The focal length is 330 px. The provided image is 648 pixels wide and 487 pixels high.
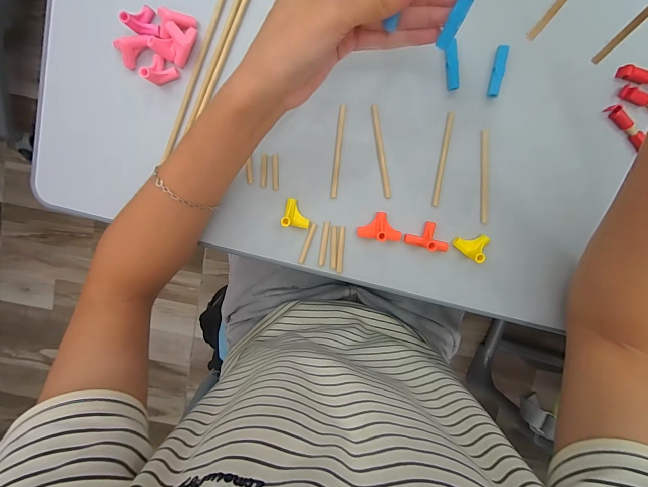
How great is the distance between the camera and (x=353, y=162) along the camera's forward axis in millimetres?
317

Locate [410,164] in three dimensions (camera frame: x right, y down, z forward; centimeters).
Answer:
(8.2, -7.5, 31.5)

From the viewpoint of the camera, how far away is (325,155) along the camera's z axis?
31.6 cm

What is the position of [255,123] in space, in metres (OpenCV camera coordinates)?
(-0.050, -0.087, 0.241)

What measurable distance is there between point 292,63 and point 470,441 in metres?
0.313

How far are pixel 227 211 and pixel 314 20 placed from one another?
7.37 inches

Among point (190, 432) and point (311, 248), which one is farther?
point (311, 248)

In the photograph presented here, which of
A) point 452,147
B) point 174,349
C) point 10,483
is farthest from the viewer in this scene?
point 174,349

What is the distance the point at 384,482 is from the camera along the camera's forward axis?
215 mm

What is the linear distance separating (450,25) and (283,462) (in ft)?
1.020

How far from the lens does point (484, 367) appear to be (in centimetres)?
100.7

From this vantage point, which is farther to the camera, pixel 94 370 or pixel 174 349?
pixel 174 349

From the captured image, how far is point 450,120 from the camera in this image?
1.012 feet

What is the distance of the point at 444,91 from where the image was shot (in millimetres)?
304

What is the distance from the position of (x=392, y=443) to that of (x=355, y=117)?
272 millimetres

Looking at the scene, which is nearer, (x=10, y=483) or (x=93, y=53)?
(x=10, y=483)

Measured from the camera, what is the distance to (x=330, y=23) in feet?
0.654

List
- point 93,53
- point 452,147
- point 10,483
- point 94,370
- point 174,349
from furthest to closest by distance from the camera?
point 174,349 → point 93,53 → point 452,147 → point 94,370 → point 10,483

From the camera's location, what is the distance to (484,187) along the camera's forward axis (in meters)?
0.317

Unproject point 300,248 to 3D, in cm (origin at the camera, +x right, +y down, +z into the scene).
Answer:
(-2.4, 0.5, 33.2)

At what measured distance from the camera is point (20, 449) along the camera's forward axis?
196 millimetres

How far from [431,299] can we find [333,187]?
0.151m

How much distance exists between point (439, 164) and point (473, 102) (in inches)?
2.49
